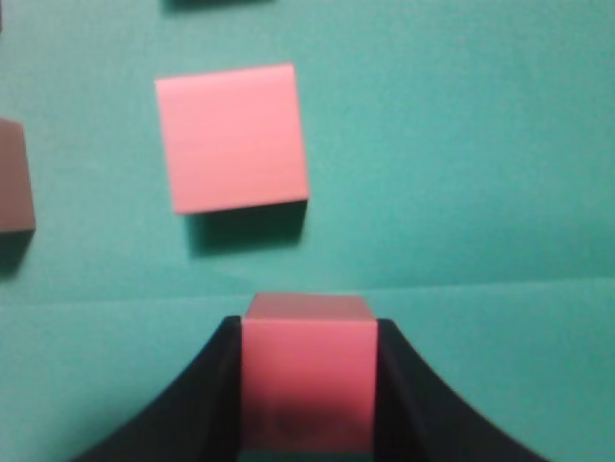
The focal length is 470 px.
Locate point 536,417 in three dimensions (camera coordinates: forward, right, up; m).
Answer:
(0.135, 0.064, -0.058)

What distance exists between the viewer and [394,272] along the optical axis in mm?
133

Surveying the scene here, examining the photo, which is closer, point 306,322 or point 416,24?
point 306,322

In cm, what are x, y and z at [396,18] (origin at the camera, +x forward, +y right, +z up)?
(13.1, 2.4, 5.4)

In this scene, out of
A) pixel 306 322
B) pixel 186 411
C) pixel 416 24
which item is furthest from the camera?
pixel 416 24

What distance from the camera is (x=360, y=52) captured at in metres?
0.13

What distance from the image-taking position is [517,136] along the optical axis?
0.432 ft

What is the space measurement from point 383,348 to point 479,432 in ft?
0.10

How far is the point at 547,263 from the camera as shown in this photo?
133mm

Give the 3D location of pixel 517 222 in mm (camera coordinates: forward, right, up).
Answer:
(133, 58, -3)

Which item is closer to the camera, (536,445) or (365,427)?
(365,427)

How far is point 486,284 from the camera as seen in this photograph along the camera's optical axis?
0.438 feet

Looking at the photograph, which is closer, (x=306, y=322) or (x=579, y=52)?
(x=306, y=322)

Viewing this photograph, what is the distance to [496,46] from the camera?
0.13 m

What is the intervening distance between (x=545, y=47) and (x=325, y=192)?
7.2 cm

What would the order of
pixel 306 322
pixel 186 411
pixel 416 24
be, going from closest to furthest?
pixel 186 411, pixel 306 322, pixel 416 24

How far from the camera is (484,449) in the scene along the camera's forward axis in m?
0.07

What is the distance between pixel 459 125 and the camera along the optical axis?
0.432 feet

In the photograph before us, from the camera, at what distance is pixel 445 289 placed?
13.4cm

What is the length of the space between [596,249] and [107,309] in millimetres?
138

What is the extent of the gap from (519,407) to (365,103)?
0.10 metres

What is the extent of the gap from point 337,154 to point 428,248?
3.7 centimetres

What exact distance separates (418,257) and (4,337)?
119 mm
